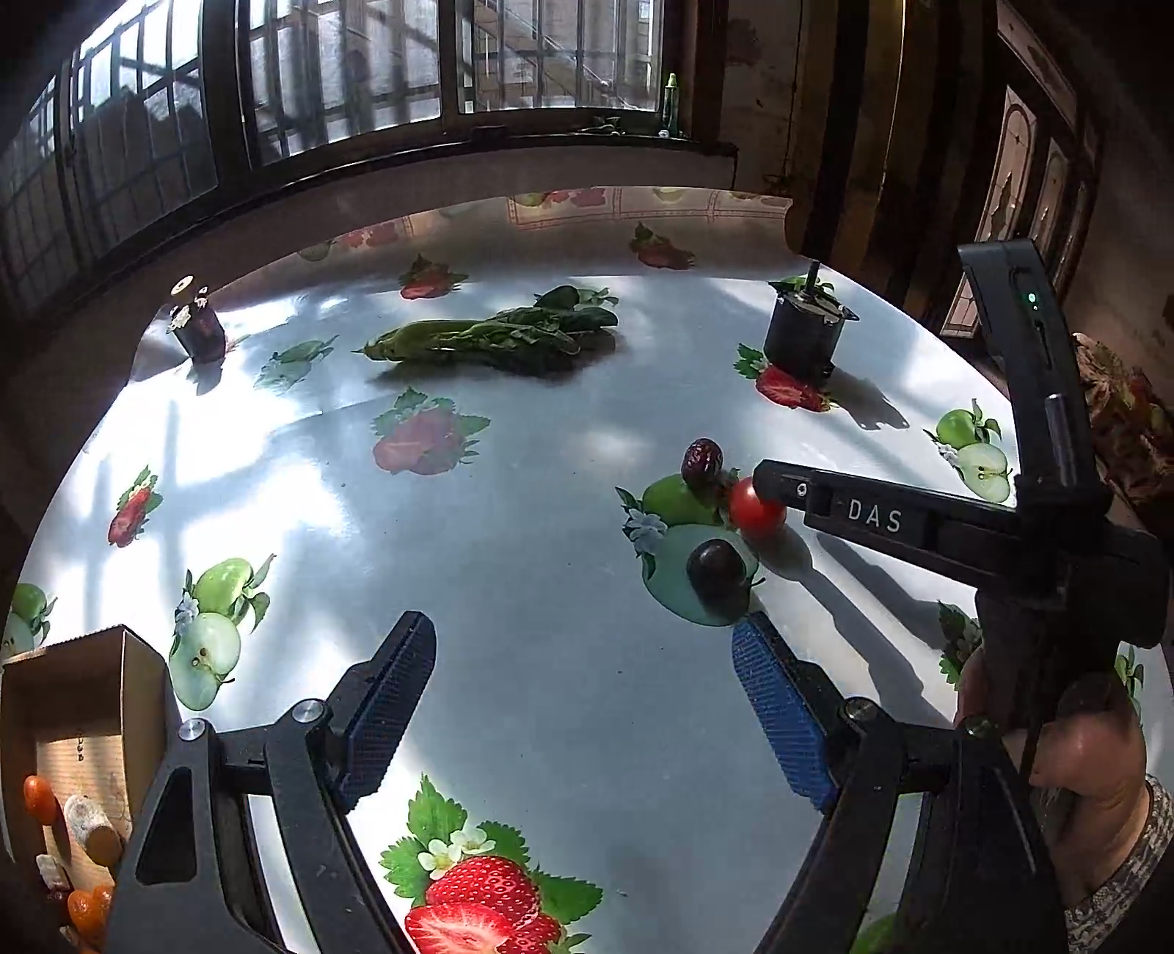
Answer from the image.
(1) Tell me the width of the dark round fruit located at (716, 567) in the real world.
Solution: It's about 25mm across.
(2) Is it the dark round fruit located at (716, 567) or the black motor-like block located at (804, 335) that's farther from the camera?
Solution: That would be the black motor-like block.
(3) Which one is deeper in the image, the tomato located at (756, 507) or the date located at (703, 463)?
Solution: I'd go with the date.
